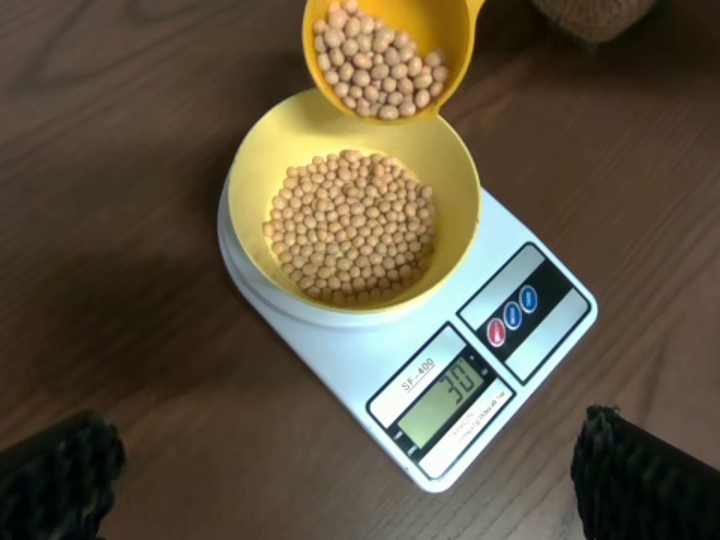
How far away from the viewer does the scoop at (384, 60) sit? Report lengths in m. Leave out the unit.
0.201
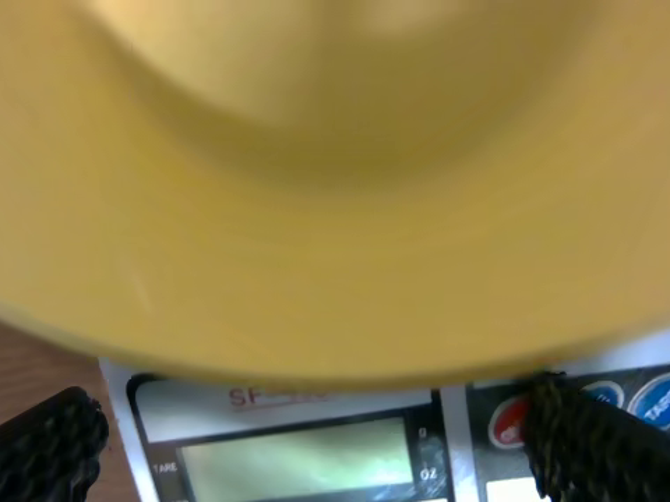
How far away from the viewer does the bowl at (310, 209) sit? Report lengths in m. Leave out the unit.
0.066
